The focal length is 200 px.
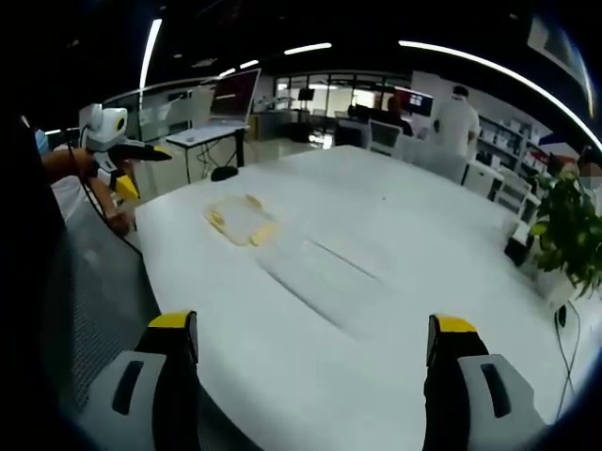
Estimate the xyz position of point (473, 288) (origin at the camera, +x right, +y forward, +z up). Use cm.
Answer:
(31.5, 27.3, -11.5)

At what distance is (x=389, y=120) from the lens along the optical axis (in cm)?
188.8

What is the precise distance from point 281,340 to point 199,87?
21.595 feet

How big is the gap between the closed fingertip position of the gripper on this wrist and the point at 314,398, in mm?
126

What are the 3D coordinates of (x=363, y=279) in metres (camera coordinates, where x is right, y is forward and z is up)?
(0.085, 0.298, -0.079)

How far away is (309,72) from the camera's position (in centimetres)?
451.6

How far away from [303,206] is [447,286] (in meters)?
0.357

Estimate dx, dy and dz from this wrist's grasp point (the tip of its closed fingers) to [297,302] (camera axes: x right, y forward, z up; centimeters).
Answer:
(-2.7, 13.2, -4.5)

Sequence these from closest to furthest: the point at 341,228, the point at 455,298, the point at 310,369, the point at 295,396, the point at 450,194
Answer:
the point at 295,396
the point at 310,369
the point at 455,298
the point at 341,228
the point at 450,194

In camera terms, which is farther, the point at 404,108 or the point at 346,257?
the point at 404,108

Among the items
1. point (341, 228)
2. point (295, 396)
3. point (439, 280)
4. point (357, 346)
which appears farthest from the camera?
point (341, 228)

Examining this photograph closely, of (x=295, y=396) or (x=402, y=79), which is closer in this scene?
(x=295, y=396)

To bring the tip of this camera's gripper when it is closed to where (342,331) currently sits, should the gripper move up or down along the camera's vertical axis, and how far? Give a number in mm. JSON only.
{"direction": "down", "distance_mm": 74}

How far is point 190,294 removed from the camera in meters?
0.246

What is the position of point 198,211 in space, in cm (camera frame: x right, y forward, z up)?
(-26.9, 42.8, 4.1)

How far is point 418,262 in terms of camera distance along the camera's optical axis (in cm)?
33.4

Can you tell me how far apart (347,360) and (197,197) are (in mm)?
519

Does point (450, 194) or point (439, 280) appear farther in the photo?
point (450, 194)

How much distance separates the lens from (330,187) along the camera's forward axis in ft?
1.885

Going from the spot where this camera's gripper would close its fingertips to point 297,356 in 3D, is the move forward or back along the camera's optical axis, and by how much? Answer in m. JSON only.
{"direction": "forward", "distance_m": 0.067}

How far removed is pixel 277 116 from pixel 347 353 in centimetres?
544.5

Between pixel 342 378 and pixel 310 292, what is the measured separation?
0.130 meters

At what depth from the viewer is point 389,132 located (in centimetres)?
188.5

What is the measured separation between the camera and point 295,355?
0.644ft

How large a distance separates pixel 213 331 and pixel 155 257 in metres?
0.203

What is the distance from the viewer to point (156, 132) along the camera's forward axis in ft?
12.522

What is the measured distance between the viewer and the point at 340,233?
39.3 centimetres
